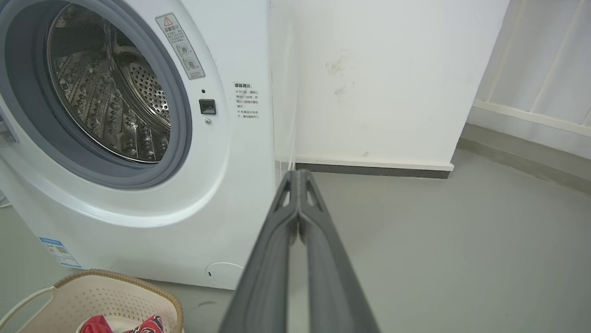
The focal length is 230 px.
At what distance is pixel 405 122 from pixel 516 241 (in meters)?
0.54

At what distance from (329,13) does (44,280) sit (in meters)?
1.18

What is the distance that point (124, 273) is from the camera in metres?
0.57

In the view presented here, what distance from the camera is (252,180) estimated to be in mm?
379

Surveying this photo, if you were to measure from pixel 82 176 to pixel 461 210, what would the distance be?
112.5 centimetres

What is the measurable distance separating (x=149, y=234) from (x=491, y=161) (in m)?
1.48

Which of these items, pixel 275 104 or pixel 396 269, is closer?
pixel 275 104

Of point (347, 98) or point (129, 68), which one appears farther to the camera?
point (347, 98)

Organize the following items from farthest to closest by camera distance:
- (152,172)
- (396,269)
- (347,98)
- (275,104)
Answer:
(347,98) > (396,269) > (152,172) > (275,104)

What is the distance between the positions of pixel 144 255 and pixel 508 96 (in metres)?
1.79

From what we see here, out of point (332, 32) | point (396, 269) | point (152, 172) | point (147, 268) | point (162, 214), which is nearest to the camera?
point (152, 172)

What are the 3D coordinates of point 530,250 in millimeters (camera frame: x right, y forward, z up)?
(731, 668, -269)

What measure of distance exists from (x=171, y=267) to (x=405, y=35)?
98.7 cm

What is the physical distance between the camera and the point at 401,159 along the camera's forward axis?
1.00 m

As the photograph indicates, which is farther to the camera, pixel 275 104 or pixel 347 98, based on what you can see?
pixel 347 98

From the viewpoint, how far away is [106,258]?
1.801 ft

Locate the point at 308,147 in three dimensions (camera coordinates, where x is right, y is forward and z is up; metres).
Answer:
(0.062, 1.023, 0.075)

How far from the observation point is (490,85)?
127.4 centimetres

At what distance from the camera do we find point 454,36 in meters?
0.75

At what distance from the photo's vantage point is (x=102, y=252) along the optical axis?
535 mm

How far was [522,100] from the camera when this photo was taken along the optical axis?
3.879ft

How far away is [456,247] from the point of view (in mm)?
694

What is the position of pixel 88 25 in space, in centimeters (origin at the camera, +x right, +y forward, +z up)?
(-51.3, 54.3, 34.5)
